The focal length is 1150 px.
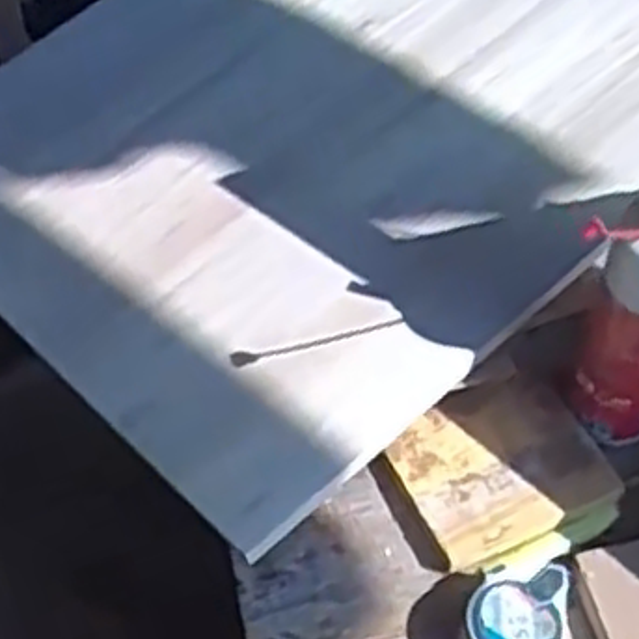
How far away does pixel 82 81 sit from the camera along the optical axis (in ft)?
3.198

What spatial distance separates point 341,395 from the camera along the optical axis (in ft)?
2.398

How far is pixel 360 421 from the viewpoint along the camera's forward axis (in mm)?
717

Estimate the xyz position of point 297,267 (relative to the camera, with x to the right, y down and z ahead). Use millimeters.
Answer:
(-15, -35, 802)

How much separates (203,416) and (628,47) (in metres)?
0.436

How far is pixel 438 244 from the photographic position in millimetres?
799

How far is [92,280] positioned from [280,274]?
131mm

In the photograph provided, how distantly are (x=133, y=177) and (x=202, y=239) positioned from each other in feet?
0.238

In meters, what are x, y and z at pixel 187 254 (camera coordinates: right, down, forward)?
(-0.092, -0.045, 0.820)

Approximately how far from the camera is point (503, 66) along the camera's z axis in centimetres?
90.1

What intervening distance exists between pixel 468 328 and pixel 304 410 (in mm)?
127

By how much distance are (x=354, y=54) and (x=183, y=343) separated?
302 mm

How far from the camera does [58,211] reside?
855 millimetres

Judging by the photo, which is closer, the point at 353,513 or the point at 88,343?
the point at 353,513

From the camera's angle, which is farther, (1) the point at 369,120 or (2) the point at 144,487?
(2) the point at 144,487

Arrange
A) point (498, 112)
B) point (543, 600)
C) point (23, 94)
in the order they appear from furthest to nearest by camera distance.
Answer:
point (23, 94) > point (498, 112) > point (543, 600)

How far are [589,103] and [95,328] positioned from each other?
39.1cm

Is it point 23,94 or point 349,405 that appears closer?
point 349,405

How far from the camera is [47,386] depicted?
123.0cm

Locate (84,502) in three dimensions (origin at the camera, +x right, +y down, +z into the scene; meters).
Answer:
(-0.253, 0.198, 1.239)

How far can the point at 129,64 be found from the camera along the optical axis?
3.238 ft

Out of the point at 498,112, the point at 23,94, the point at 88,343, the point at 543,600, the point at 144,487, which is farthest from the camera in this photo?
the point at 144,487

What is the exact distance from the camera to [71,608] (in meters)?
1.239
